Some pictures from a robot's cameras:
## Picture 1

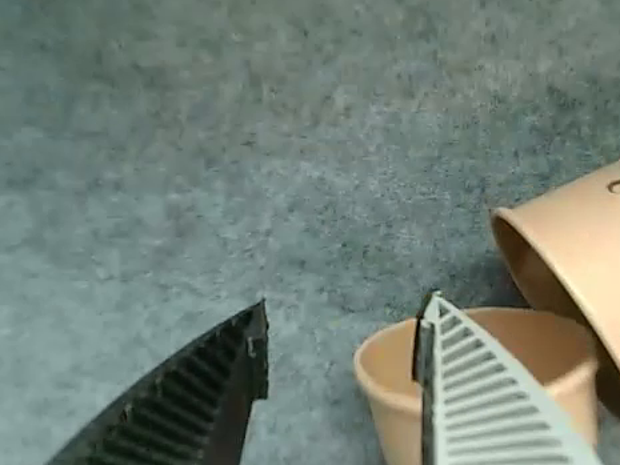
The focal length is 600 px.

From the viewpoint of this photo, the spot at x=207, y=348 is 0.117 m away.
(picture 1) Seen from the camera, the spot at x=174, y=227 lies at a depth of 0.244 m.
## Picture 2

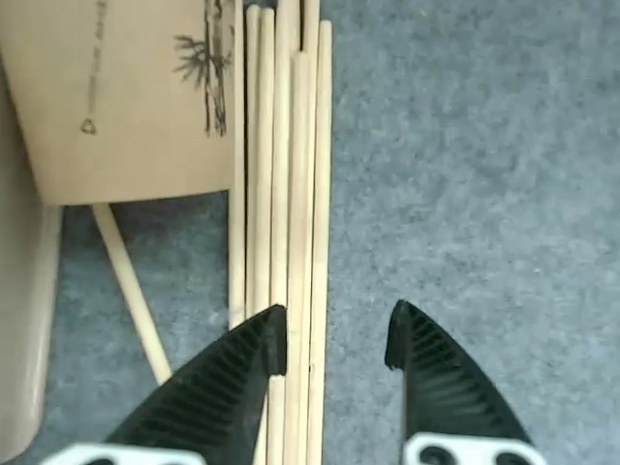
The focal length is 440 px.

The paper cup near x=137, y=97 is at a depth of 0.106 m.
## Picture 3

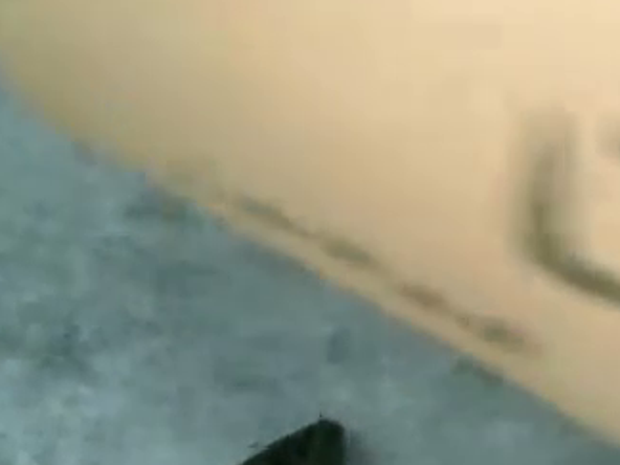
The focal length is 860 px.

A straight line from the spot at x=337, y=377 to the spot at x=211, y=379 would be 0.017 m long.
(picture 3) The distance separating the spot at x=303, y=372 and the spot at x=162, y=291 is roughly 0.022 m.
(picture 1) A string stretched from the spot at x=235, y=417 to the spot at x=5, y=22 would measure 0.235 m.
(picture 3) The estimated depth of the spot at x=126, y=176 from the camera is 0.112 m.
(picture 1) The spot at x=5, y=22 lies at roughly 0.268 m from the camera.
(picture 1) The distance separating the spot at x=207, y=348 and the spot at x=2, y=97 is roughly 0.206 m.
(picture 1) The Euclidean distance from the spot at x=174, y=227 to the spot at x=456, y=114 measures 0.118 m.
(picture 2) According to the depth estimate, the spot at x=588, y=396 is 0.177 m from the camera.
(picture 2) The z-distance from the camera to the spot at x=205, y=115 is 0.116 m.
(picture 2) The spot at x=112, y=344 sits 0.159 m from the camera.
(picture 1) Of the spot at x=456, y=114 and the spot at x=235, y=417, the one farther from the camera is the spot at x=456, y=114.
